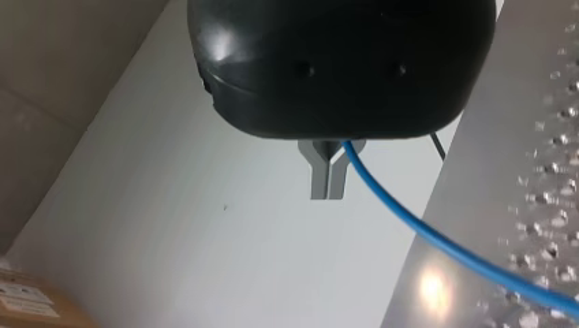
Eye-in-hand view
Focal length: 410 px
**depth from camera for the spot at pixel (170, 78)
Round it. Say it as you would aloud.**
One hundred ninety-four centimetres

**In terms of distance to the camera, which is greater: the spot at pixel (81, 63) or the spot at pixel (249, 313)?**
The spot at pixel (81, 63)

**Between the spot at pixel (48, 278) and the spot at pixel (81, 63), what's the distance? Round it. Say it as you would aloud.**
One hundred two centimetres

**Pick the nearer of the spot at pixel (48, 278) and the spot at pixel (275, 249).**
The spot at pixel (275, 249)

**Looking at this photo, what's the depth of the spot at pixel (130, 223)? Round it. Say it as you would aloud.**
One hundred fifty-seven centimetres

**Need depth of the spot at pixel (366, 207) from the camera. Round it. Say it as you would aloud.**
One hundred eight centimetres

